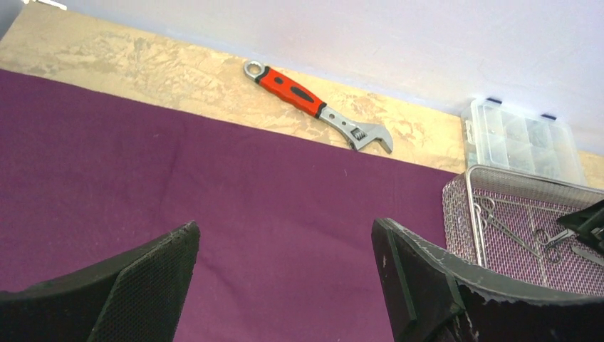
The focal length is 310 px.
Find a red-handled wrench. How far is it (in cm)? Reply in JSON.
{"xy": [359, 132], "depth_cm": 46.1}
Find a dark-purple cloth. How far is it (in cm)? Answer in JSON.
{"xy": [122, 167], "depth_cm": 36.4}
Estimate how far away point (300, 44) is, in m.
0.46
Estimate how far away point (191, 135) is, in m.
0.40
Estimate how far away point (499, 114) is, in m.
0.52
